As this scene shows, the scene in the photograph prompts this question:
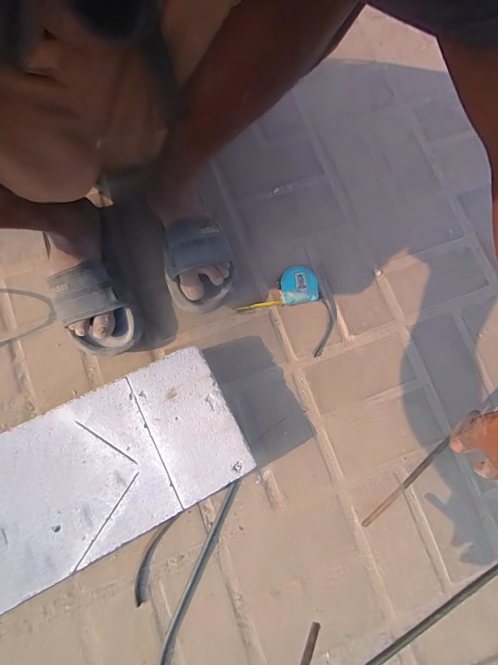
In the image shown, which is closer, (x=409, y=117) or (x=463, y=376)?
(x=463, y=376)

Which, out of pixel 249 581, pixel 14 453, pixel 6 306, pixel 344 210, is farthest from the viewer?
pixel 344 210

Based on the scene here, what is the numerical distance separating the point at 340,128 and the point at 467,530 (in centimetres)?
77.0

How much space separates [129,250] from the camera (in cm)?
55.1

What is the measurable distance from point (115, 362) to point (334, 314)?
390 millimetres

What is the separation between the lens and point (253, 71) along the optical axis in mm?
276

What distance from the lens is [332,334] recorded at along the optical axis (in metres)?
0.562

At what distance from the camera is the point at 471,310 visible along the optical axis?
0.579m

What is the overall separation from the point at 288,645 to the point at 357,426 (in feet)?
1.084

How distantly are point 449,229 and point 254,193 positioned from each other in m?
0.386

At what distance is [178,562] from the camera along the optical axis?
1.544ft

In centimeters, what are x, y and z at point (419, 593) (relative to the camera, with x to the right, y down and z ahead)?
(26.2, 40.1, 47.7)

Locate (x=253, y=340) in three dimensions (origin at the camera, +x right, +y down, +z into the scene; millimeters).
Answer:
(8, 15, 548)

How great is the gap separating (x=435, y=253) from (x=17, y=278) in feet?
2.488

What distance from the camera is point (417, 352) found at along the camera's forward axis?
22.04 inches

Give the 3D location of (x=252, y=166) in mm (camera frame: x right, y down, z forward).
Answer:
(6, -324, 612)

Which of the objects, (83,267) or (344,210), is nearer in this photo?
(83,267)

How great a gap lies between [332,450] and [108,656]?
0.434 m

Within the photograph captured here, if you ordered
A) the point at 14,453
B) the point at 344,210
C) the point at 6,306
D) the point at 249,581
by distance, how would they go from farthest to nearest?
the point at 344,210, the point at 6,306, the point at 249,581, the point at 14,453

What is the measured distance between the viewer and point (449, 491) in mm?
506

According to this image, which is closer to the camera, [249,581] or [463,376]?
[249,581]

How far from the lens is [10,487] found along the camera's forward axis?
408 millimetres

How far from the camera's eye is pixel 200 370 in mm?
457
